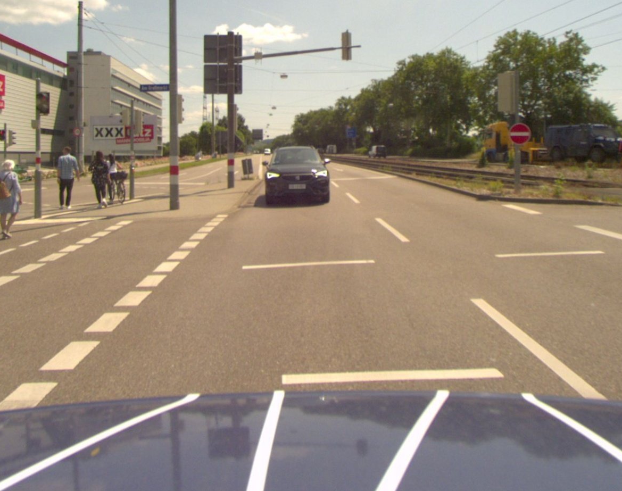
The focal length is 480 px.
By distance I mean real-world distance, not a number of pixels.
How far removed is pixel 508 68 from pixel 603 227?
48229 mm

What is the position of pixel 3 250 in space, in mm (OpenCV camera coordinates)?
(-5666, 95, 8747)

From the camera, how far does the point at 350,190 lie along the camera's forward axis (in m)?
18.5

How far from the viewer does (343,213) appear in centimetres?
1246

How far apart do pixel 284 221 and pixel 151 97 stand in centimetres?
504

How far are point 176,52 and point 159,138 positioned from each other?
46.5m

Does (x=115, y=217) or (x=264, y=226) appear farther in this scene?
(x=115, y=217)

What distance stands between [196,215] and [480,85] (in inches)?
1977

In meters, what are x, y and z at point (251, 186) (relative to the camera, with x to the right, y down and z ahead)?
(-2.51, -2.39, 19.72)

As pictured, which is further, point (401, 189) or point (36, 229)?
point (401, 189)

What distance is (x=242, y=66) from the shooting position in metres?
18.4

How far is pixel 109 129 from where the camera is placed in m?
54.9

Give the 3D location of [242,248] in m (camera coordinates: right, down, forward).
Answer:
(-1.18, 0.04, 8.27)

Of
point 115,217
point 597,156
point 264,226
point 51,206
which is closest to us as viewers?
point 264,226

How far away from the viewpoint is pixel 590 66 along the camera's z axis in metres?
49.0

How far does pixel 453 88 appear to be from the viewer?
226ft

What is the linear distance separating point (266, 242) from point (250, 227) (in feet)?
6.63

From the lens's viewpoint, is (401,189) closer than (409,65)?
Yes

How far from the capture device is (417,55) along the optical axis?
74.7 metres

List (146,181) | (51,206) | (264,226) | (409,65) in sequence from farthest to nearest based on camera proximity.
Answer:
(409,65) → (146,181) → (51,206) → (264,226)

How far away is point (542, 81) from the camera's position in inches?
1904

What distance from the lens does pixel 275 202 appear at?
14426mm

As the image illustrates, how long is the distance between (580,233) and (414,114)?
72761 millimetres
